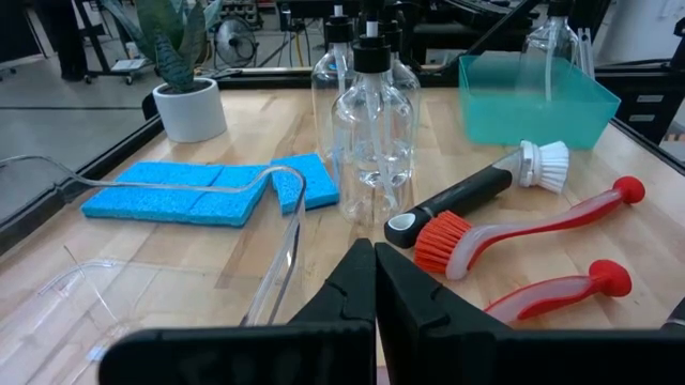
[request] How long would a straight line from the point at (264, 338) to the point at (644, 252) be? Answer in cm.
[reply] 40.7
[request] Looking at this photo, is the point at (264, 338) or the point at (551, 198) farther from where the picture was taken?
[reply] point at (551, 198)
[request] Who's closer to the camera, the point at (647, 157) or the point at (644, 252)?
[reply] point at (644, 252)
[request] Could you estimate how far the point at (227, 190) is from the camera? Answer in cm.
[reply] 40.1
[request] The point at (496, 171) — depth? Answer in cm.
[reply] 39.5
